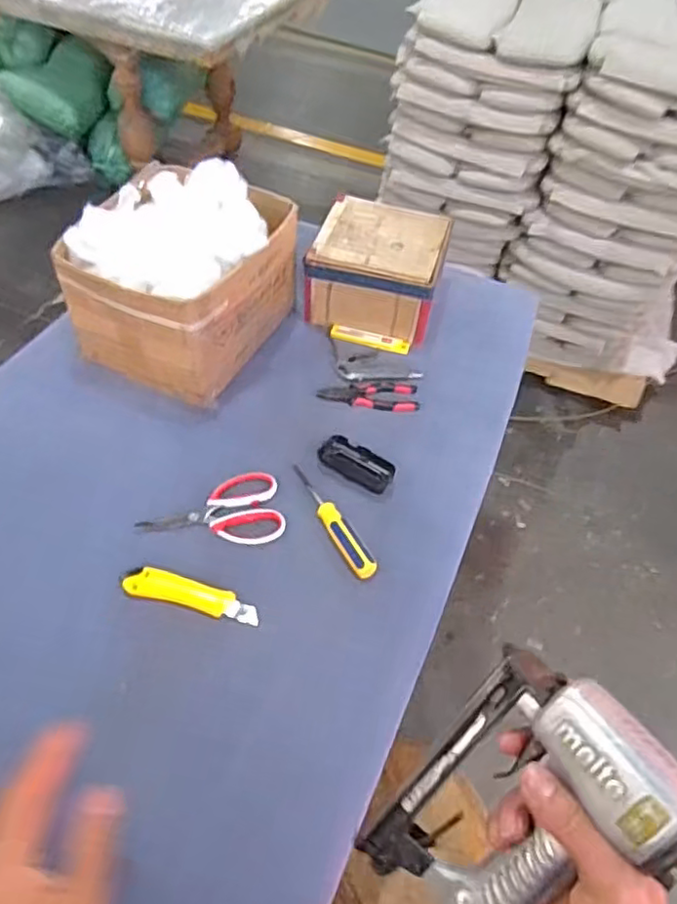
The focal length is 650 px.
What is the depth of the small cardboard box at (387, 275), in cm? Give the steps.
Opposite edges: (387, 204), (352, 342)
Physical span across the view ≈ 24.9 cm
Span in the image = √((387 - 352)² + (342 - 204)²) = 142 px
Depth = focal length × physical span / span in the image = 650 × 24.9 / 142 = 114.0 cm
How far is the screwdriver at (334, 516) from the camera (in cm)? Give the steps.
Opposite edges: (293, 466), (372, 577)
Physical span across the view ≈ 18.1 cm
Span in the image = √((372 - 293)² + (577 - 466)²) = 136 px
Depth = focal length × physical span / span in the image = 650 × 18.1 / 136 = 86.5 cm
